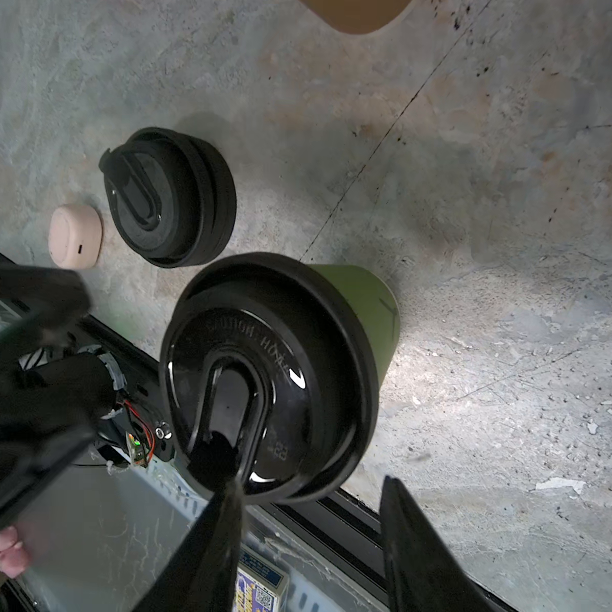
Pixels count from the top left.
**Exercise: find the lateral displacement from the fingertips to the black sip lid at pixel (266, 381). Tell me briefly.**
Close to 1.2 centimeters left.

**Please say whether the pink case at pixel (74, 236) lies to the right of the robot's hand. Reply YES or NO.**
NO.

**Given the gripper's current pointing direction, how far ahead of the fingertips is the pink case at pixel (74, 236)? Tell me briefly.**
23.5 centimeters.

